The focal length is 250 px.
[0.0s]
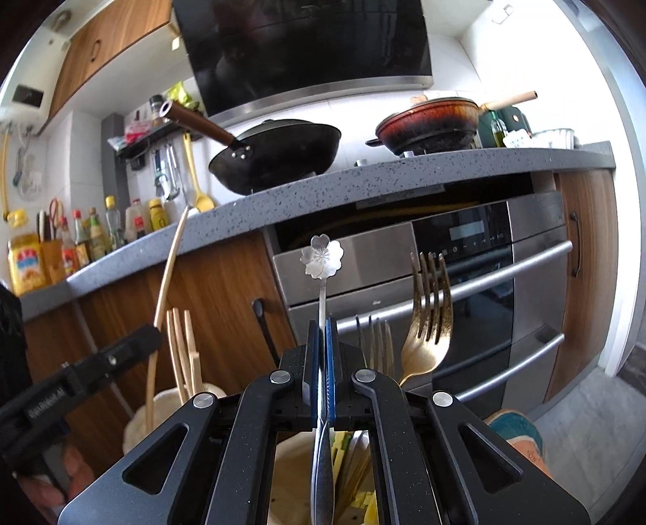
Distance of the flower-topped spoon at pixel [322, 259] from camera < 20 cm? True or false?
true
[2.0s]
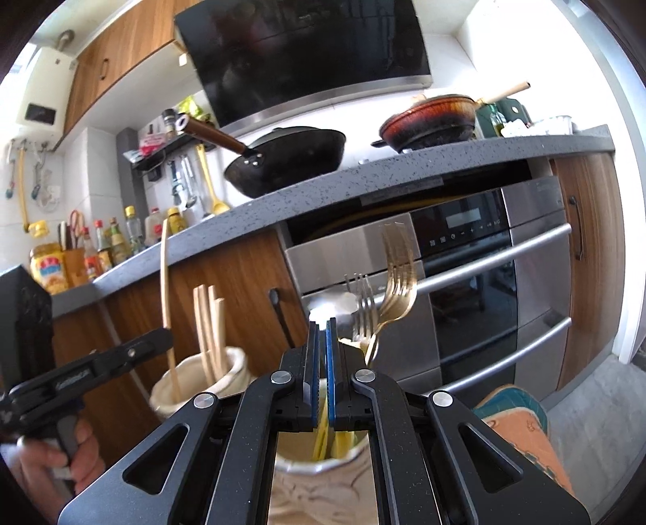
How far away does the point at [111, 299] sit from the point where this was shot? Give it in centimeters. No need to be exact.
41
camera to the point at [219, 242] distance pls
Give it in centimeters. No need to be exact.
35
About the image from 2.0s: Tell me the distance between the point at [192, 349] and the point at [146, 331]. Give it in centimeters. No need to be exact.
12
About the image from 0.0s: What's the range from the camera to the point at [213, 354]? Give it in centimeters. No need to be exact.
36
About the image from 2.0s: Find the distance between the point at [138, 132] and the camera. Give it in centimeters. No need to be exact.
86
